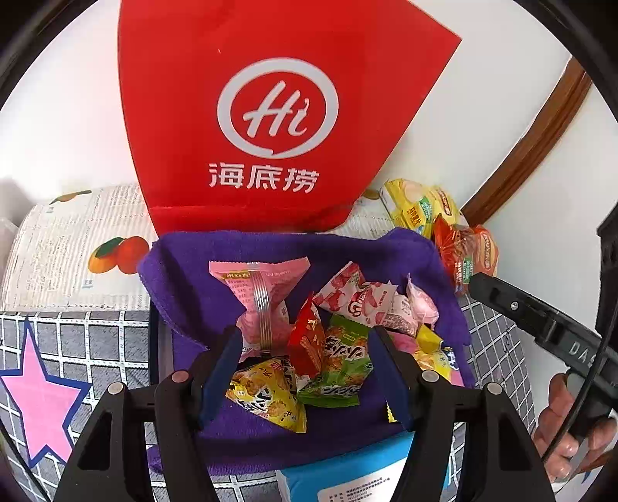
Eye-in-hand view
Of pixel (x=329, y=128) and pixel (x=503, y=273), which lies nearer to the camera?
Pixel (x=329, y=128).
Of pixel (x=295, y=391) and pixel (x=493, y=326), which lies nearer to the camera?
Pixel (x=295, y=391).
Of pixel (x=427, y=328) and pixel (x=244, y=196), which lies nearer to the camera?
Pixel (x=244, y=196).
